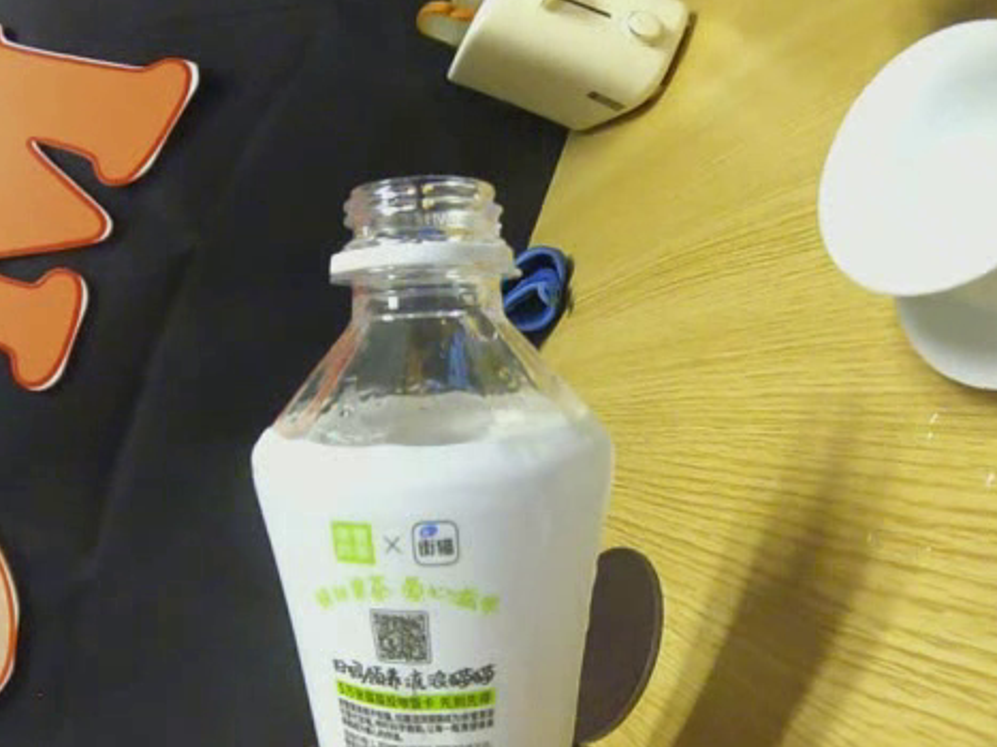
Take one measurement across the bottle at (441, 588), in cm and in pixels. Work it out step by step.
Actual size ~ 4.8 cm
Edges: (293, 619), (596, 556)
Size in the image = sqrt((596 - 293)**2 + (619 - 556)**2) = 309 px
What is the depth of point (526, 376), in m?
0.100
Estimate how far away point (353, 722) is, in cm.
10.4
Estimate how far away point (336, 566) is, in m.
0.095
